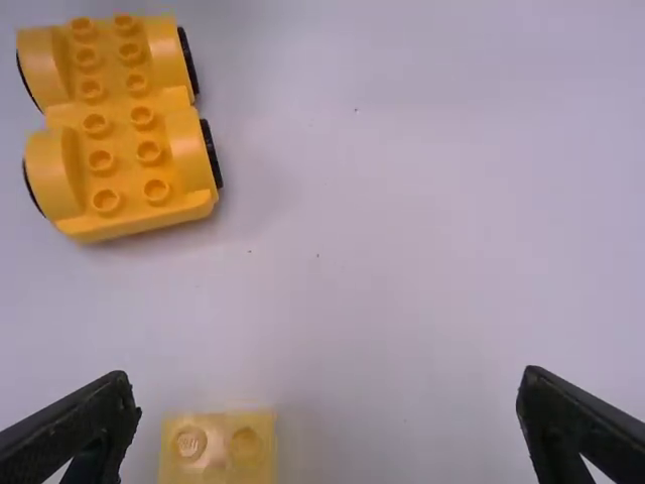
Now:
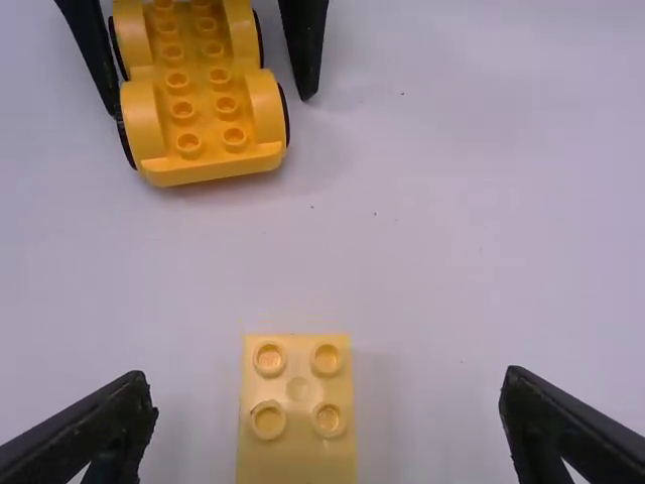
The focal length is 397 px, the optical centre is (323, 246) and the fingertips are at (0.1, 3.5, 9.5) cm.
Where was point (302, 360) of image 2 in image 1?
[221, 443]
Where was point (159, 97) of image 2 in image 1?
[75, 145]
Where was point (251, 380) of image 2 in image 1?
[169, 466]
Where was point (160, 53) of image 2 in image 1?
[77, 90]
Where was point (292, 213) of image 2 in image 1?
[229, 260]
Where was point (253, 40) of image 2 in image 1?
[178, 67]
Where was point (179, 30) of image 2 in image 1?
[100, 59]
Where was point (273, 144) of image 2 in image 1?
[201, 193]
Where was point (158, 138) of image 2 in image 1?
[70, 198]
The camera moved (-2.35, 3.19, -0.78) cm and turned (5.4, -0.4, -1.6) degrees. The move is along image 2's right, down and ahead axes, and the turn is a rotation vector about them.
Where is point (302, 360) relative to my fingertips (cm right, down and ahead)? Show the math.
Same point in image 1: (221, 443)
Lens distortion: small
Without the rotation = (221, 443) rotated by (-5.4, 0.4, 1.6) degrees = (212, 489)
Parallax in y = 489 − 360 = 129 px
Pixels from centre = 489 − 246 = 243 px
Depth = (focal length × move down − pixels from centre × move ahead) ÷ parallax = (397 × 3.19 − 243 × (-0.78)) ÷ 129 = (1266.43 − (-189.54)) ÷ 129 = 1455.97 ÷ 129 = 11.3 cm
Right of the camera = (x − centre x) × depth ÷ focal length = (302 − 323) × 11.3 ÷ 397 = -0.6 cm
Down from the camera = (y − centre y) × depth ÷ focal length = (360 − 246) × 11.3 ÷ 397 = 3.2 cm
From the fingertips = (right, down, depth) − fingertips = (-0.6, 3.2, 11.3) − (0.1, 3.5, 9.5) = (-0.7, -0.3, 1.8) cm
Between the fingers? no
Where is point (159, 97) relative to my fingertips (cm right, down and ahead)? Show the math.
Same point in image 1: (75, 145)
Lens distortion: small
Without the rotation = (75, 145) rotated by (-5.4, 0.4, 1.6) degrees = (86, 178)
Parallax in y = 178 − 97 = 81 px
Pixels from centre = 178 − 246 = -68 px
Depth = (focal length × move down − pixels from centre × move ahead) ÷ parallax = (397 × 3.19 − (-68) × (-0.78)) ÷ 81 = (1266.43 − 53.04) ÷ 81 = 1213.39 ÷ 81 = 15.0 cm
Right of the camera = (x − centre x) × depth ÷ focal length = (159 − 323) × 15.0 ÷ 397 = -6.2 cm
Down from the camera = (y − centre y) × depth ÷ focal length = (97 − 246) × 15.0 ÷ 397 = -5.6 cm
From the fingertips = (right, down, depth) − fingertips = (-6.2, -5.6, 15.0) − (0.1, 3.5, 9.5) = (-6.3, -9.1, 5.5) cm
Between the fingers? no
